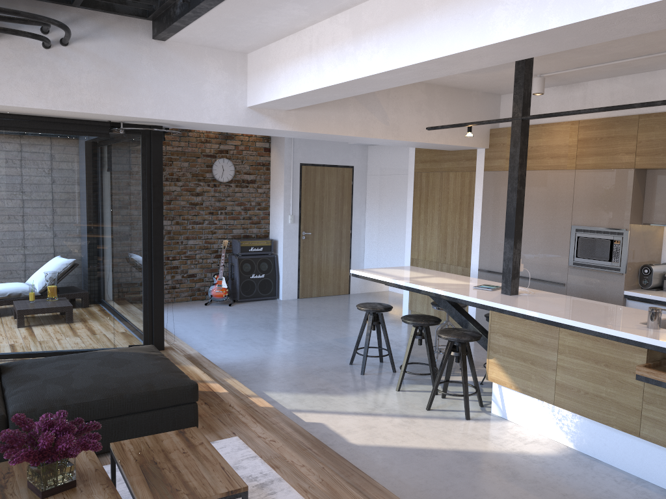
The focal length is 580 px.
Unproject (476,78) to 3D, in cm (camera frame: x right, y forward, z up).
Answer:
(142, 573, 179)

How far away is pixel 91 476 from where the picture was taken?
7.58 feet

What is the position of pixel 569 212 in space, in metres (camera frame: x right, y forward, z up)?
(2.38, 5.80, 0.46)

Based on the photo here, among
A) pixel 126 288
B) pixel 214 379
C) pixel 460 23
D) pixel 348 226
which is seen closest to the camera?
pixel 460 23

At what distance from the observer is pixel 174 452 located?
2.54m

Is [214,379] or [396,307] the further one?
[396,307]

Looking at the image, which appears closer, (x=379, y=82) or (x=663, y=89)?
(x=379, y=82)

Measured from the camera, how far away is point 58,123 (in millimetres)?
4653

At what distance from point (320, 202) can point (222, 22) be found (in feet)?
17.1

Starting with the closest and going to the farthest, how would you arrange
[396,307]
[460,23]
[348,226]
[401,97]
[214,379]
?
[460,23] → [214,379] → [401,97] → [396,307] → [348,226]

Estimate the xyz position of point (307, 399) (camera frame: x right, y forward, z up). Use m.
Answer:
(-0.21, 4.75, -1.17)

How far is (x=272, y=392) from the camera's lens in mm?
4913

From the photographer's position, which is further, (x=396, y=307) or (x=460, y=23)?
(x=396, y=307)

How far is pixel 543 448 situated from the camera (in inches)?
156

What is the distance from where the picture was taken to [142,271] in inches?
207

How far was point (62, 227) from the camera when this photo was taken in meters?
5.03

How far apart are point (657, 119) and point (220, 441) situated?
14.7ft

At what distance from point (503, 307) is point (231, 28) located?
286 cm

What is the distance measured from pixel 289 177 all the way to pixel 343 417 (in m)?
5.10

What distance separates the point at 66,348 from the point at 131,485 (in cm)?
332

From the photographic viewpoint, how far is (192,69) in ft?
15.5

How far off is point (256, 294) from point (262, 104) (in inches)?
176

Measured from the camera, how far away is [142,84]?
4.52m
